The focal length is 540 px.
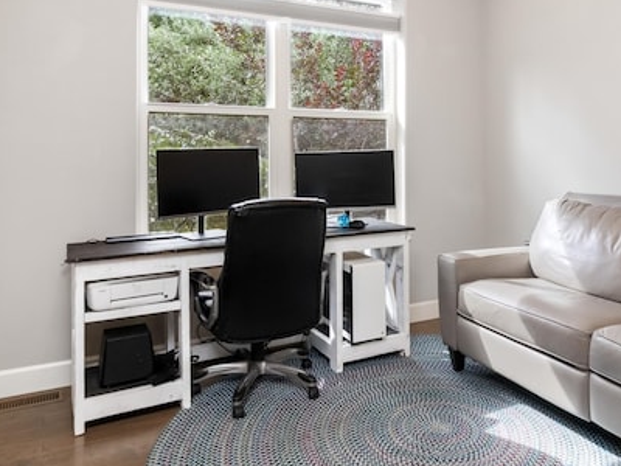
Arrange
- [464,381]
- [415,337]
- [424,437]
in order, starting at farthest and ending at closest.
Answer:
[415,337]
[464,381]
[424,437]

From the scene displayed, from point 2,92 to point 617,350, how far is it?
3.01 metres

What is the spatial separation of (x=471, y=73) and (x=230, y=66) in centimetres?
182

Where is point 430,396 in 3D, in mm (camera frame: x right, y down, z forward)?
(605, 806, 2710)

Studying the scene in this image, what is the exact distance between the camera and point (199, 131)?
3228mm

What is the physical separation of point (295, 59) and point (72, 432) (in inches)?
93.8

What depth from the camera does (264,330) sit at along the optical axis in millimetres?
2595

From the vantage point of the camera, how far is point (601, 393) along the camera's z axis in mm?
2055

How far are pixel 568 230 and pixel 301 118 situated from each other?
1768 millimetres

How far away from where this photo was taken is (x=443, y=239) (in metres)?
3.90

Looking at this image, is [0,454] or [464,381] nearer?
[0,454]

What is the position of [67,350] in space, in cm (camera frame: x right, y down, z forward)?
(-127, 60, 302)

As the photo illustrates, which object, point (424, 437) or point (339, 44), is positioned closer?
point (424, 437)

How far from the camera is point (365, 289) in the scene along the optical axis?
10.1ft

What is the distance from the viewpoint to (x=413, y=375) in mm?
2981

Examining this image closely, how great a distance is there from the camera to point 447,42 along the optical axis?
376 centimetres

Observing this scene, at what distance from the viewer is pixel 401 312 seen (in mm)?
3255

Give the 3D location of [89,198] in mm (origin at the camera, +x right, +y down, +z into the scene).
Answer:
(-1162, -195, 2944)

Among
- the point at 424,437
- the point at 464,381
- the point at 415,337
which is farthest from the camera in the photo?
the point at 415,337

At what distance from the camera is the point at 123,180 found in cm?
300

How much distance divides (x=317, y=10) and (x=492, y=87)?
144 centimetres

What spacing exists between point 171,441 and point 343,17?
8.71 ft

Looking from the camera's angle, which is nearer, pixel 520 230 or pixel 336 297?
pixel 336 297
